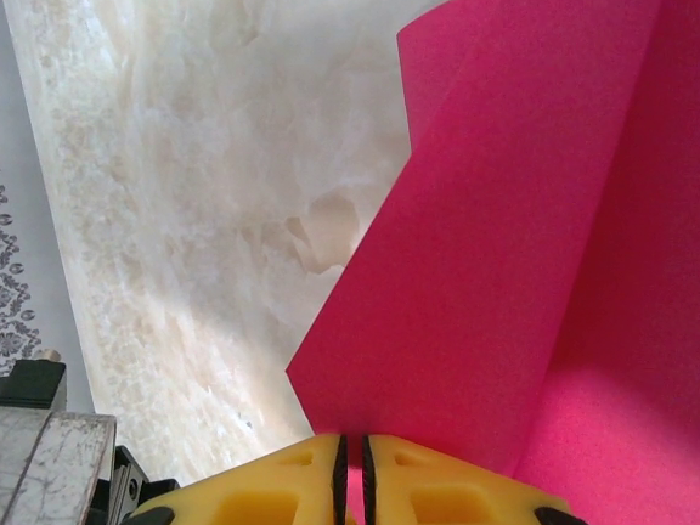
Using depth, how far is the spot at [73, 205] from the spot at [541, 446]? Measure in cm. Number only.
46.7
How far from the spot at [564, 490] is the spot at [346, 361]? Measure in cm. Number only.
6.1
At what distance from the camera does the spot at [564, 141] appear? Measure in cm. Number only.
8.4
What is the depth value of the spot at [238, 360]? Measure in cm. Number only.
23.6
Distance from the spot at [163, 513] to the spot at [564, 141]? Measure in cm. Number only.
8.5
which one is more distant the spot at [541, 446] or the spot at [163, 513]
spot at [541, 446]
When you look at this picture and think about how far things are from the camera, which would you say is nearer, the spot at [346, 361] or the spot at [73, 205]?
spot at [346, 361]
Could you estimate how far the spot at [564, 490] is from the camera? Measure in cm. Number only.
10.5
